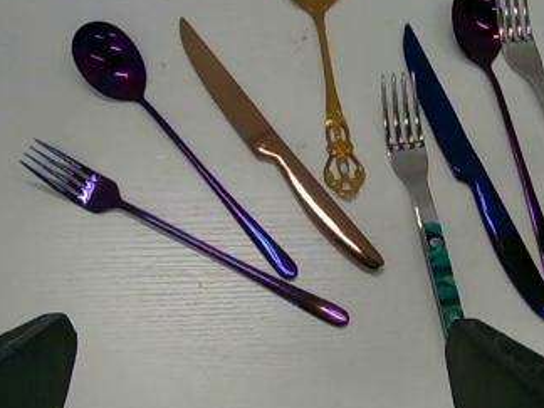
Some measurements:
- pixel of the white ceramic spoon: not in this picture
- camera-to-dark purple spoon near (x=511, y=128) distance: 417 millimetres
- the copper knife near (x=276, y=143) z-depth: 413 millimetres
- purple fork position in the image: (x=183, y=232)
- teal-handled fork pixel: (x=422, y=204)
